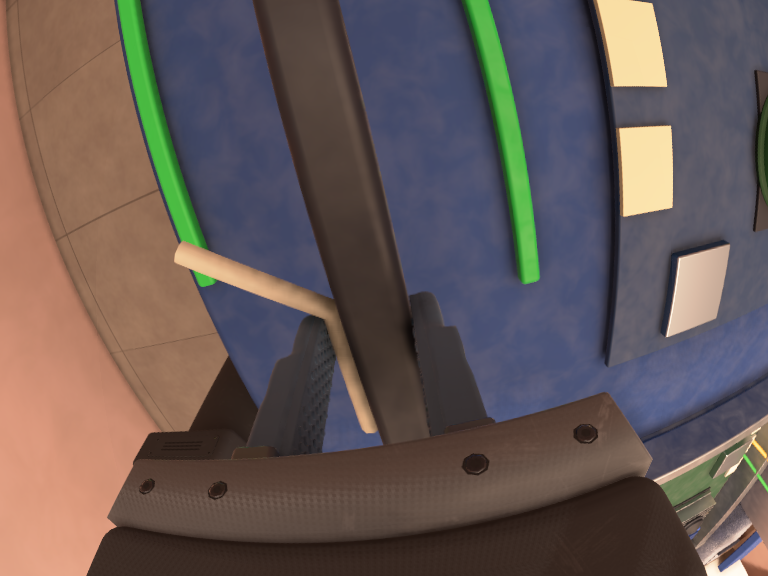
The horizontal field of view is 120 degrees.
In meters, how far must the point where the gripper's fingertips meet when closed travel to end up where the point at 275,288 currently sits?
0.043

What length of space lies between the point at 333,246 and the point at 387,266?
1.9 centimetres

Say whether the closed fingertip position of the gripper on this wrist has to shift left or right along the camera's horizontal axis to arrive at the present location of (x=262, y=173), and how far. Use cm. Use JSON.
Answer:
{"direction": "left", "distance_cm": 13.4}

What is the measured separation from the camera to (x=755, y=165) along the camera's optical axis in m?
0.340

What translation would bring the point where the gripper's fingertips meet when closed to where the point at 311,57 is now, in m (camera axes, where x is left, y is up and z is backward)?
(0.016, 0.082, 0.063)

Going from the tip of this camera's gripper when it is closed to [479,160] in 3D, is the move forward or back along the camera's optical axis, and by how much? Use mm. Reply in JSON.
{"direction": "forward", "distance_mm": 236}

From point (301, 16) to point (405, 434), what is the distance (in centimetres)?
16.3

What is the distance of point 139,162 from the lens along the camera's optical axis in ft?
3.446

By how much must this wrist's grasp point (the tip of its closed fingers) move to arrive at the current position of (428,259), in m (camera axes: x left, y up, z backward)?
(-0.059, 0.050, -0.288)

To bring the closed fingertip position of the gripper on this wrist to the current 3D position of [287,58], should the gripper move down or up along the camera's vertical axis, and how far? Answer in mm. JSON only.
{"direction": "up", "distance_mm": 82}

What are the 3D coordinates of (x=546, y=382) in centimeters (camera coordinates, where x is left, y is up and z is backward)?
(-26.0, -15.1, -53.3)

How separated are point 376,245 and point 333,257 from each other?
1.5 cm

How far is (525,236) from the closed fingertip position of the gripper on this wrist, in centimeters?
31.5

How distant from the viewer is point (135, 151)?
103.2cm

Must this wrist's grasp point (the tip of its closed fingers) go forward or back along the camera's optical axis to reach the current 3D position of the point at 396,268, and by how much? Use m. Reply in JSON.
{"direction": "back", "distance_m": 0.032}

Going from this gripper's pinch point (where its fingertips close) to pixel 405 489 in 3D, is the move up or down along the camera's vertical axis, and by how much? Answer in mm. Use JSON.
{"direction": "down", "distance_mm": 19}

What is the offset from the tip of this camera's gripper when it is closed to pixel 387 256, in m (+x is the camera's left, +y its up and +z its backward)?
(-0.007, 0.025, 0.035)

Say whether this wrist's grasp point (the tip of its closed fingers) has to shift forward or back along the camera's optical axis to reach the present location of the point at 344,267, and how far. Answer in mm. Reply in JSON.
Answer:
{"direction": "back", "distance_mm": 35}

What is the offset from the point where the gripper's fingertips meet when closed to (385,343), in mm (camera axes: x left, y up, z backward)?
(-6, -5, 22)

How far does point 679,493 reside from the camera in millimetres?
717
